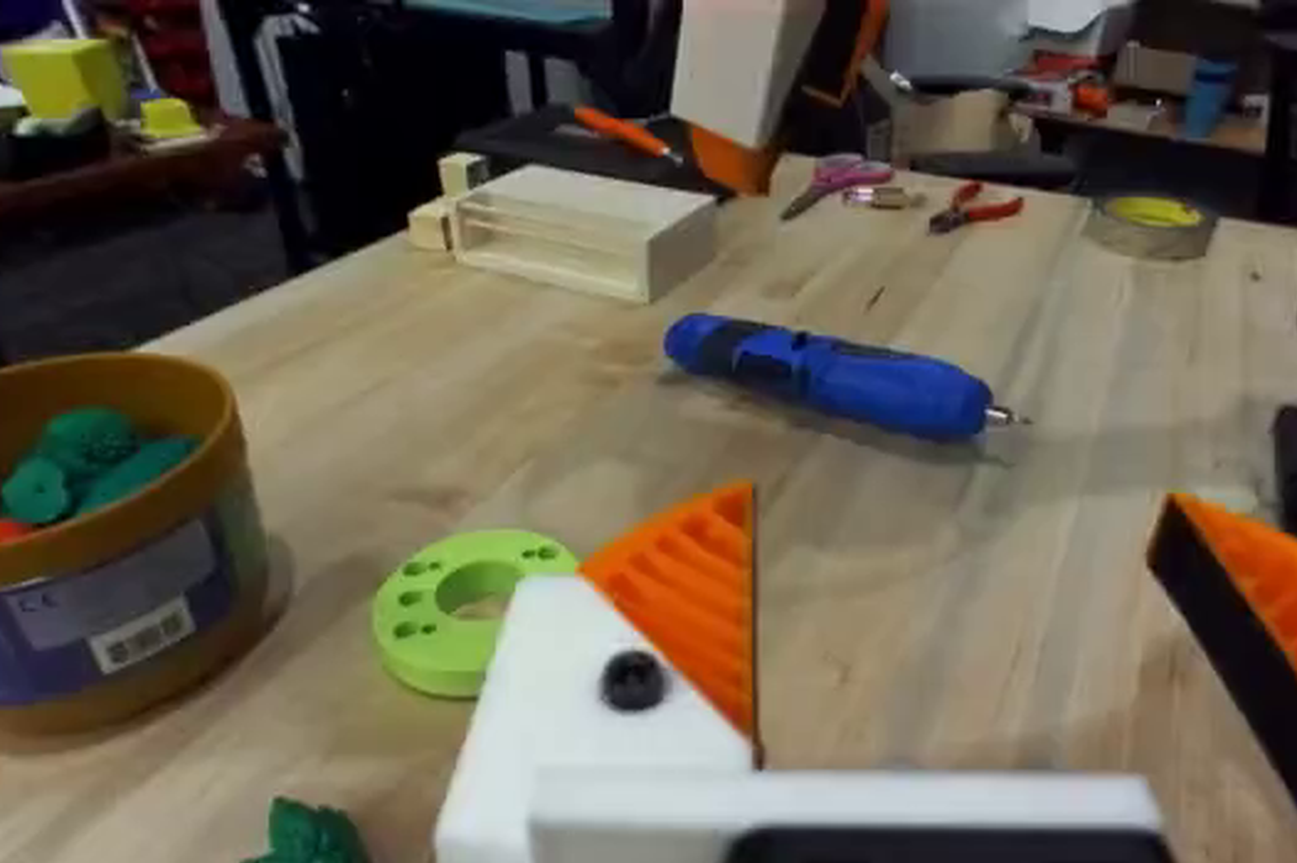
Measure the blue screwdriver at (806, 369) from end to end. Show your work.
Real span ≈ 23.0 cm
Edge pixels: (666, 337), (1026, 420)
Span in the image = √((1026 − 666)² + (420 − 337)²) = 369 px
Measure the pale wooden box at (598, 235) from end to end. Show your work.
Real span ≈ 21.2 cm
Edge pixels: (455, 209), (712, 256)
Span in the image = √((712 − 455)² + (256 − 209)²) = 261 px
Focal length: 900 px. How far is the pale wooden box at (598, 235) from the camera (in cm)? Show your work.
Depth = focal length × real span / span in the image = 900 × 21.2 / 261 = 73.1 cm
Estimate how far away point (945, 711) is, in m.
0.361
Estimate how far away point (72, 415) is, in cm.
37.2
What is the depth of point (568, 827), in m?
0.100
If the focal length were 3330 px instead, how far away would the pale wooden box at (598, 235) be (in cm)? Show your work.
Depth = focal length × real span / span in the image = 3330 × 21.2 / 261 = 270.5 cm
